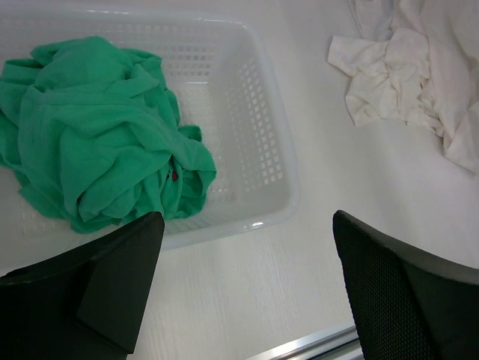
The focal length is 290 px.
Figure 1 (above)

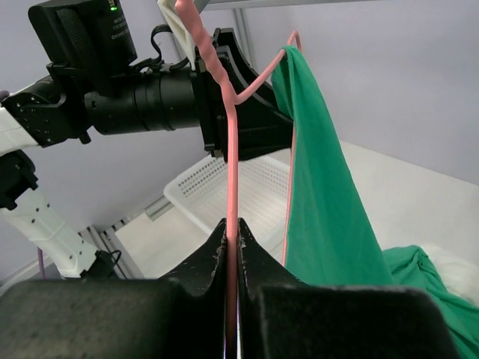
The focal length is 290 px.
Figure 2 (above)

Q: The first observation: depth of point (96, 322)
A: About 0.09m
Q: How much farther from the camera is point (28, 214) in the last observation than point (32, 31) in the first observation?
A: 0.17m
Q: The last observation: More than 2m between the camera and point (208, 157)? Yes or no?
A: No
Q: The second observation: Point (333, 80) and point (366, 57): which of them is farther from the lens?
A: Point (333, 80)
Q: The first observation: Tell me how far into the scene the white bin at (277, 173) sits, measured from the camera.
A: About 0.35m
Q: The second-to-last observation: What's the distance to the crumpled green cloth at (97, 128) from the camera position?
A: About 0.23m
